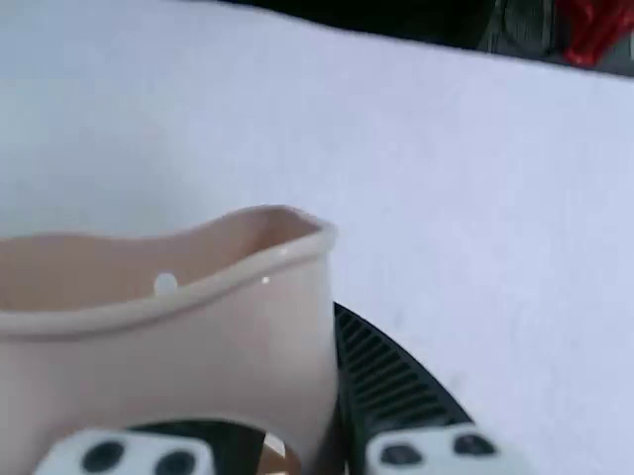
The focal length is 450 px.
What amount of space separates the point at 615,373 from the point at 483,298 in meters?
0.086

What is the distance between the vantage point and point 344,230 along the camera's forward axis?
0.285 meters

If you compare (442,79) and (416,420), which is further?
(442,79)

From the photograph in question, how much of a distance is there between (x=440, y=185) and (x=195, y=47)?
0.644 ft

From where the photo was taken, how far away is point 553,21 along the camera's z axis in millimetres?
1214

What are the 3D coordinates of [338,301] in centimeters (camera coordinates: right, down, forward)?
(0.7, 3.9, 27.5)

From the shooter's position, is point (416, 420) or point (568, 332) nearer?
point (416, 420)

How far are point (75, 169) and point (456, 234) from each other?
0.831ft

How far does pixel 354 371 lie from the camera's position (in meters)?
0.101

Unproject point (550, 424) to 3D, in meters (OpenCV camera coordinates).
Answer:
(0.129, 0.107, 0.257)

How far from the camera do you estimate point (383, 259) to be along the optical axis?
0.921 feet

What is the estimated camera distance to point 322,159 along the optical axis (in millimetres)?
297

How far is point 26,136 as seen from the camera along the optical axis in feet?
1.000

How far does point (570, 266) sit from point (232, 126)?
0.774 ft

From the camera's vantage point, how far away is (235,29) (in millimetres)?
319

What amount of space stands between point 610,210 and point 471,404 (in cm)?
15.2

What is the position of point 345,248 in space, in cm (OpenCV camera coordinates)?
(1.2, 0.7, 28.2)

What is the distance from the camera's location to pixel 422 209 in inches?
11.34

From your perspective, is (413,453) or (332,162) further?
(332,162)

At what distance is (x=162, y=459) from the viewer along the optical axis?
71 millimetres

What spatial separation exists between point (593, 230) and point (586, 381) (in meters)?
0.093
